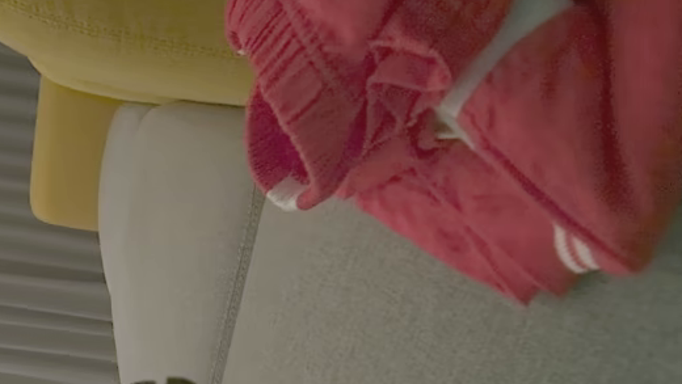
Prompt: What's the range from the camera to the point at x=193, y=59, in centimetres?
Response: 56.5

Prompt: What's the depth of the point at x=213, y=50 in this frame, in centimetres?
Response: 56.3

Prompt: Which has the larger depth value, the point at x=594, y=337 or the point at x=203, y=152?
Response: point at x=203, y=152

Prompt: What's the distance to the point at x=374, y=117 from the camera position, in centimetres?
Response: 19.1

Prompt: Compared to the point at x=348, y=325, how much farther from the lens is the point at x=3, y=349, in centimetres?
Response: 332.4

